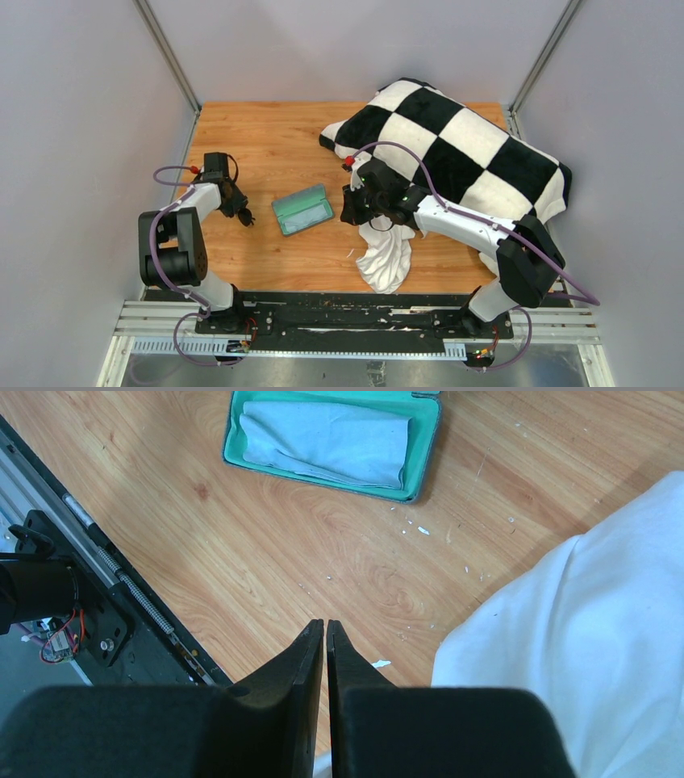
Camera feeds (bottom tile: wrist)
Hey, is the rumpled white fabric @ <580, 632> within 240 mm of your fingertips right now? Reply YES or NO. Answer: YES
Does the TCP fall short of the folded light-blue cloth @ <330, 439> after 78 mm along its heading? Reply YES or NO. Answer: YES
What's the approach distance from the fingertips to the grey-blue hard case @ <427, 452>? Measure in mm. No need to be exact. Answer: 119 mm more.
